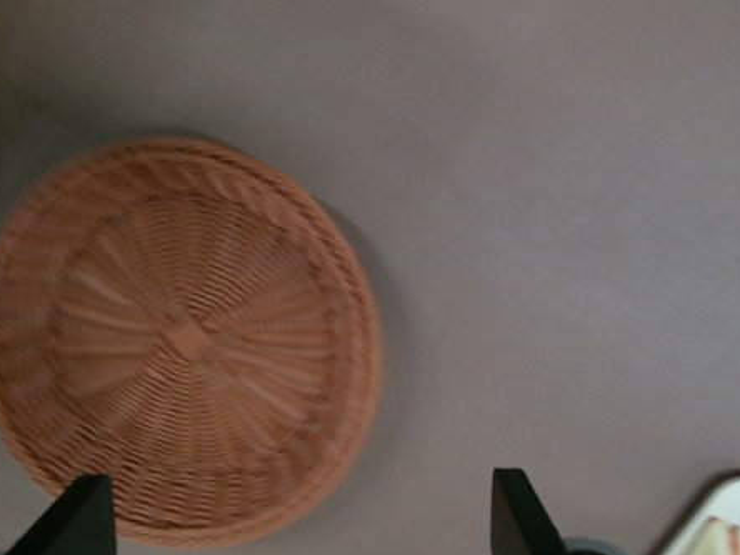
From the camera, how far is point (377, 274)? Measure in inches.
19.2 inches
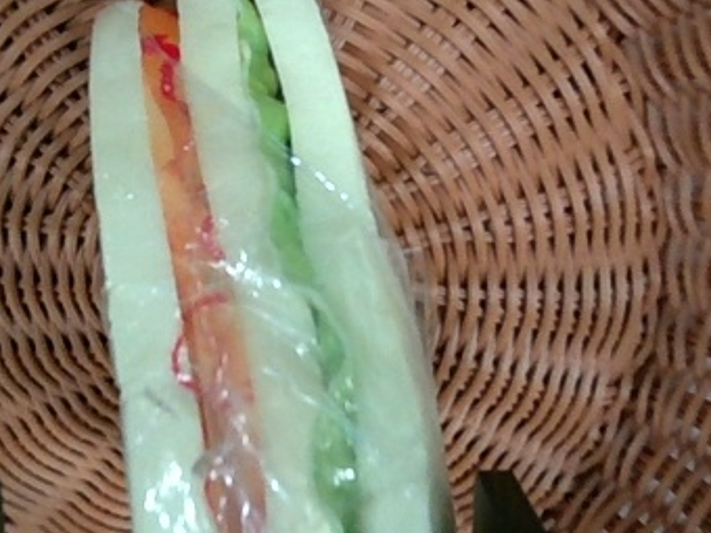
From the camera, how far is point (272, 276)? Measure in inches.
5.4 inches
